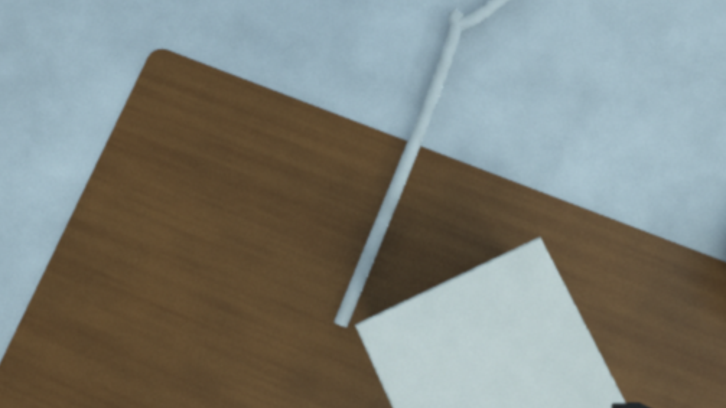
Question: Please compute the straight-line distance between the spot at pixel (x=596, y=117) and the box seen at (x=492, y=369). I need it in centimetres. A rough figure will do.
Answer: 16

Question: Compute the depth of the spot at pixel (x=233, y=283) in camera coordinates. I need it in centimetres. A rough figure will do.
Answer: 29

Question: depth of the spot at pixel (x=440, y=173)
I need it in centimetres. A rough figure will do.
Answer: 29

